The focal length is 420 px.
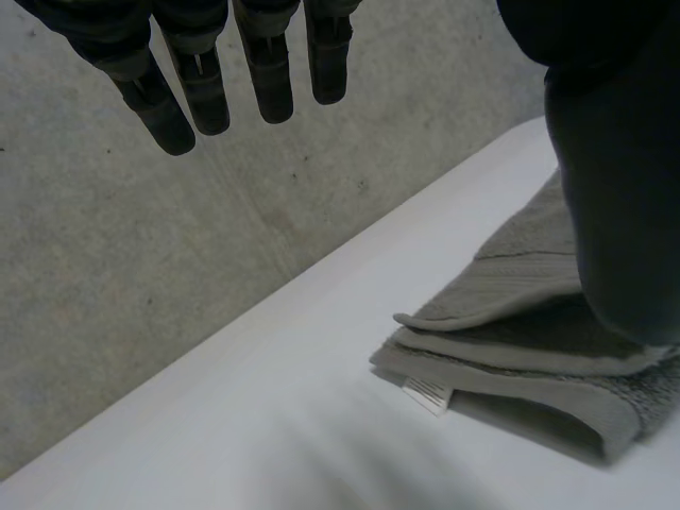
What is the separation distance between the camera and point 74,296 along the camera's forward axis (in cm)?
59.0

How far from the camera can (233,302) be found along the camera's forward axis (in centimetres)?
69.1

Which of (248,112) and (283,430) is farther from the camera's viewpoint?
(248,112)

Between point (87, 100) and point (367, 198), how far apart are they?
474 millimetres

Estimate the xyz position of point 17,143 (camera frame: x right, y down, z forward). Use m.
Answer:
(-0.432, -0.153, 0.552)

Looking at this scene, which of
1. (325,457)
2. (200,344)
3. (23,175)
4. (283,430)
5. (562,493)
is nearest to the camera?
(562,493)

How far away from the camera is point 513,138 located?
86.2cm

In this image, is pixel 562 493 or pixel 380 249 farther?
pixel 380 249

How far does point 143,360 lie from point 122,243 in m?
0.180

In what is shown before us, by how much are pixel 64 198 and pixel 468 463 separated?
608 mm

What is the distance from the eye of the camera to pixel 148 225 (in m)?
0.629

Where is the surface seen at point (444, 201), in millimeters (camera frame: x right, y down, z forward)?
(174, -96, 701)

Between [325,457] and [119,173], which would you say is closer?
[325,457]

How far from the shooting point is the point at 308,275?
0.710 meters

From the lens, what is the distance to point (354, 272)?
60.9cm

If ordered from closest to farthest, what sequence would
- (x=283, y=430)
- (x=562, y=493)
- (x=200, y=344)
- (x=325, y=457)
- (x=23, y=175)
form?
(x=562, y=493)
(x=325, y=457)
(x=283, y=430)
(x=23, y=175)
(x=200, y=344)

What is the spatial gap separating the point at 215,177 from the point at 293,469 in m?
0.496

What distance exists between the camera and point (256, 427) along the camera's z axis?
0.372m

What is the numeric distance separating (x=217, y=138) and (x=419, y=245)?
36.5cm

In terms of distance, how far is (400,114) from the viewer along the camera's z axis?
0.825m

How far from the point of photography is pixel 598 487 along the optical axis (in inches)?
7.68

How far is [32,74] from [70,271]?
269 millimetres

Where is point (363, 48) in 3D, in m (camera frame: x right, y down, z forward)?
(0.043, -0.396, 0.781)
